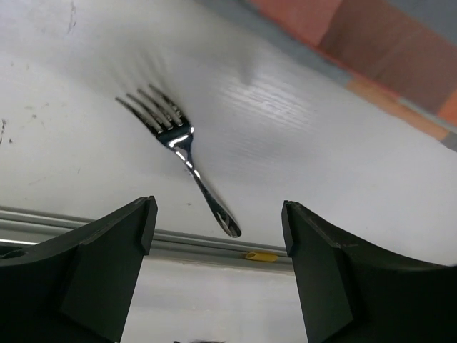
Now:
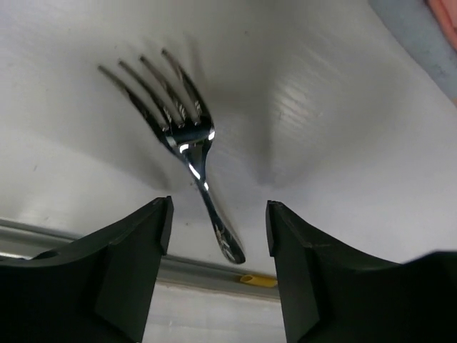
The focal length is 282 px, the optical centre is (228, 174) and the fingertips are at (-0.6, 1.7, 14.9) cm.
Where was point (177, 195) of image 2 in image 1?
[177, 180]
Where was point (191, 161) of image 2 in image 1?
[181, 152]
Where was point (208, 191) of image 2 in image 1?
[199, 176]
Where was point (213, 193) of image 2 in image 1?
[203, 176]
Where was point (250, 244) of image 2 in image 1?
[242, 218]
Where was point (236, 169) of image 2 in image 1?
[215, 155]
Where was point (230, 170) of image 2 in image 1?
[210, 156]
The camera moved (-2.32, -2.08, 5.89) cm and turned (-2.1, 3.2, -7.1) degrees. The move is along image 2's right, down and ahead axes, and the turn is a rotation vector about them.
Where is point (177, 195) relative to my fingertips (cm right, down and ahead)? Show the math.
Match in image 1: (177, 180)
Lens distortion: small
Corrected for the turn = (177, 180) rotated by (2.1, -3.2, 7.1) degrees = (161, 162)
Shift in y = 162 - 195 = -33 px
Pixels from centre = 162 - 174 = -12 px
Depth = (focal length * move down - pixels from centre * move ahead) / shift = (282 * (-2.08) - (-12) * 5.89) / (-33) = (-586.56 - (-70.68)) / (-33) = -515.88 / (-33) = 15.6 cm
Right of the camera = (x - centre x) * depth / focal length = (177 - 228) * 15.6 / 282 = -2.8 cm
Down from the camera = (y - centre y) * depth / focal length = (195 - 174) * 15.6 / 282 = 1.2 cm
From the fingertips = (right, down, depth) - fingertips = (-2.8, 1.2, 15.6) - (-0.6, 1.7, 14.9) = (-2.2, -0.5, 0.7) cm
Would the fingertips close on that exact spot? maybe
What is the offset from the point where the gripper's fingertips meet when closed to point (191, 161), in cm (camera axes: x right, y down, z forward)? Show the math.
Match in image 1: (181, 152)
Lens distortion: small
Corrected for the turn = (181, 152) rotated by (2.1, -3.2, 7.1) degrees = (168, 135)
Shift in y = 135 - 161 = -26 px
Pixels from centre = 135 - 174 = -39 px
Depth = (focal length * move down - pixels from centre * move ahead) / shift = (282 * (-2.08) - (-39) * 5.89) / (-26) = (-586.56 - (-229.71)) / (-26) = -356.85 / (-26) = 13.7 cm
Right of the camera = (x - centre x) * depth / focal length = (191 - 228) * 13.7 / 282 = -1.8 cm
Down from the camera = (y - centre y) * depth / focal length = (161 - 174) * 13.7 / 282 = -0.6 cm
From the fingertips = (right, down, depth) - fingertips = (-1.8, -0.6, 13.7) - (-0.6, 1.7, 14.9) = (-1.2, -2.3, -1.2) cm
Would the fingertips close on that exact spot? no
